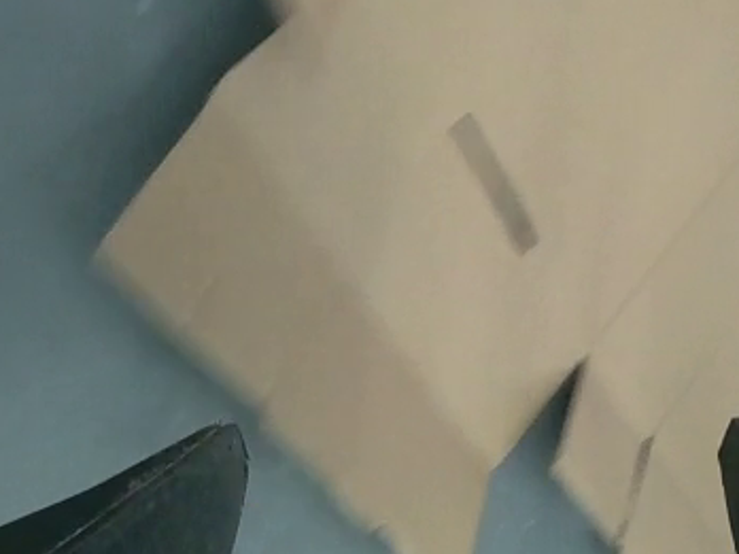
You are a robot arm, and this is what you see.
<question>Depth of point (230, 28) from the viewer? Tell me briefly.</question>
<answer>Estimated at 0.258 m.</answer>
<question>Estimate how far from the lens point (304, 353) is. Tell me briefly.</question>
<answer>0.276 m.</answer>
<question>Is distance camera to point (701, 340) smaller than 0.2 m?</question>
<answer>no</answer>
